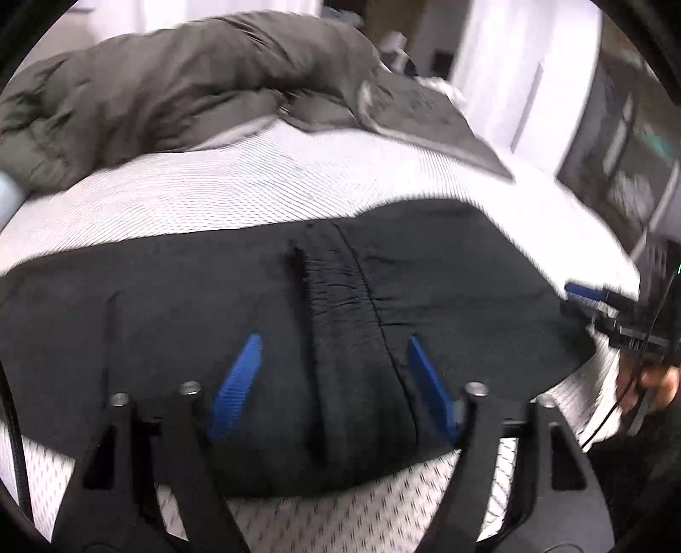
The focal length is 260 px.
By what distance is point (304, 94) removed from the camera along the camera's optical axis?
0.60 m

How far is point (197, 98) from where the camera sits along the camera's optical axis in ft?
1.33

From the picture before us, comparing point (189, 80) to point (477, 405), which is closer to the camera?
point (477, 405)

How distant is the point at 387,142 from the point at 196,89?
0.50 meters

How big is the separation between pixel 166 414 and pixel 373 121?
76.6 centimetres

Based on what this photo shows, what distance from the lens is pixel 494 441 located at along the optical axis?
5.2 cm

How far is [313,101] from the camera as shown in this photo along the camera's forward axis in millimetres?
603

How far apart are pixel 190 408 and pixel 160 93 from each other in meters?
0.59

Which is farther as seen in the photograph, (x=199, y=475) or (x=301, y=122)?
(x=301, y=122)

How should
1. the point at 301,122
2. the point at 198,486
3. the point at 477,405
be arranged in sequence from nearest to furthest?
the point at 198,486 → the point at 477,405 → the point at 301,122

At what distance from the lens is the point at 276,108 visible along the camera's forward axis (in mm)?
561

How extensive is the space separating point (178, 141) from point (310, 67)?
42.8 centimetres

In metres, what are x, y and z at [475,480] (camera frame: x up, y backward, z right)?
(-0.046, -0.041, 0.032)

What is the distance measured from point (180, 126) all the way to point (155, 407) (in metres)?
0.56

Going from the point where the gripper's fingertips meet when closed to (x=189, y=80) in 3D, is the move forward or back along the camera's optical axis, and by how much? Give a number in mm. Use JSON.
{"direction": "forward", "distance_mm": 247}

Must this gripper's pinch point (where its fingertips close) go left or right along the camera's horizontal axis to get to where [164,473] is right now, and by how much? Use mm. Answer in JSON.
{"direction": "left", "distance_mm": 41}

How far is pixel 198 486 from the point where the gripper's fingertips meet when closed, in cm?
9.7

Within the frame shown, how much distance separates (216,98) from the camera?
0.44m

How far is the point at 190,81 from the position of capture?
38.0cm

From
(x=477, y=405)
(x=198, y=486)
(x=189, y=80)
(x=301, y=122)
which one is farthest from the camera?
(x=301, y=122)

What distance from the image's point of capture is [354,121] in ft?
2.14

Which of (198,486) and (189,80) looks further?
(189,80)

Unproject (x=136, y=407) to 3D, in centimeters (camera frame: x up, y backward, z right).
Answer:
(-4.3, -6.2, -6.6)

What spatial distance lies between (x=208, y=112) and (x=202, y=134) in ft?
0.17

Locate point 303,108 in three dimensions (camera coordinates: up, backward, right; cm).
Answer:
(45.1, -59.6, -8.4)

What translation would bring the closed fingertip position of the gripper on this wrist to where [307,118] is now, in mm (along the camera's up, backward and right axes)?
(450, -468, -73)

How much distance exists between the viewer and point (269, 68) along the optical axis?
1.647 feet
